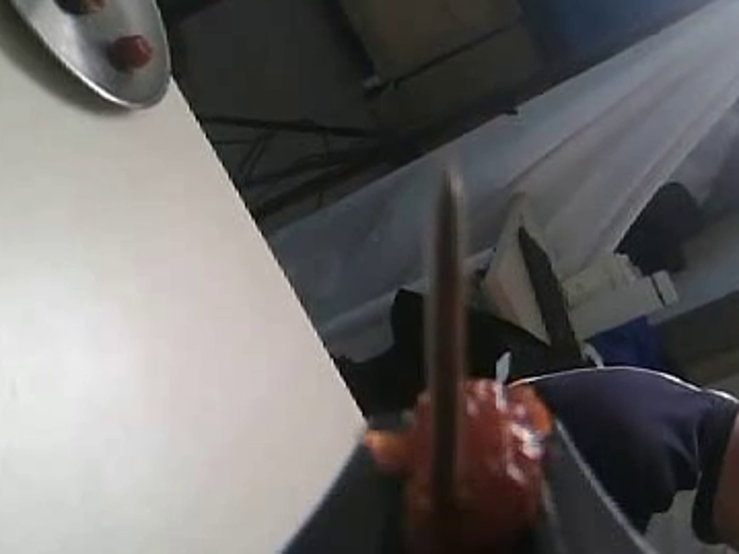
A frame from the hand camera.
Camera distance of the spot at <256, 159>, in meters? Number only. 2.616
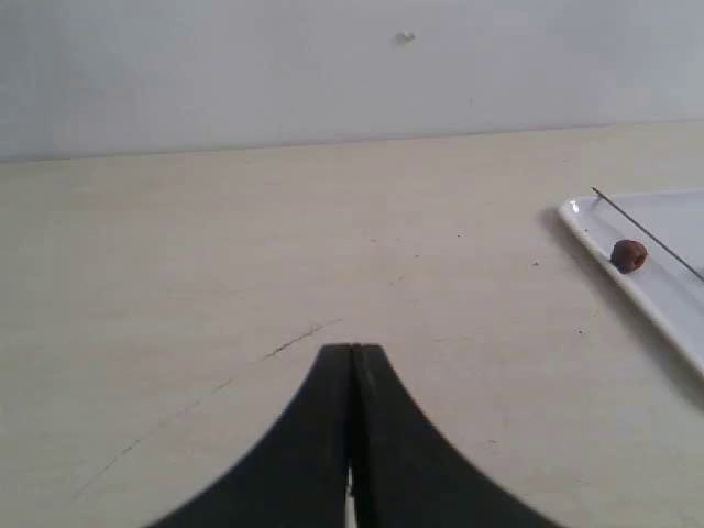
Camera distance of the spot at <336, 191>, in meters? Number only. 0.581
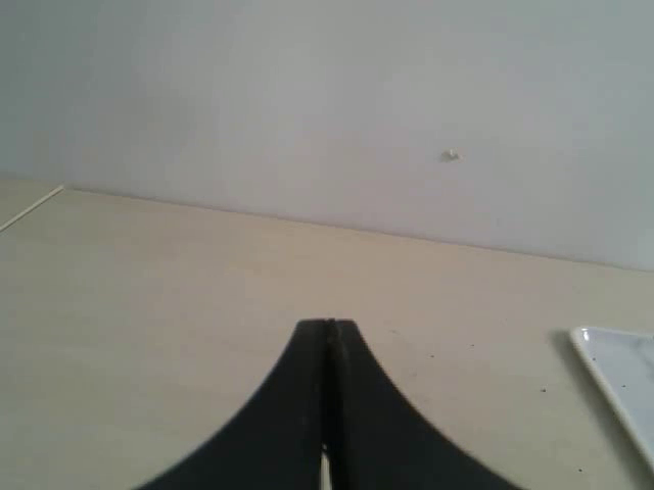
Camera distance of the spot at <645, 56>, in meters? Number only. 0.592
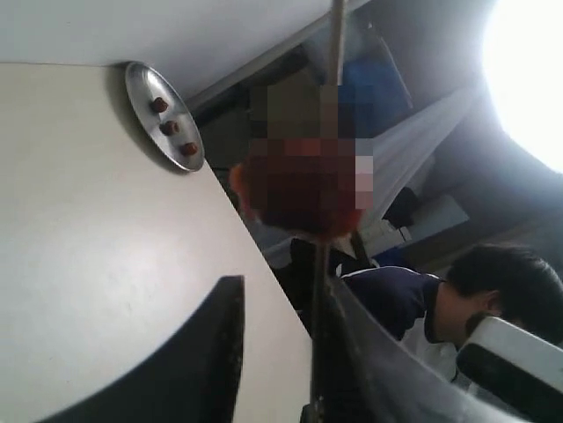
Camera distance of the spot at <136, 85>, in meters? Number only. 0.700
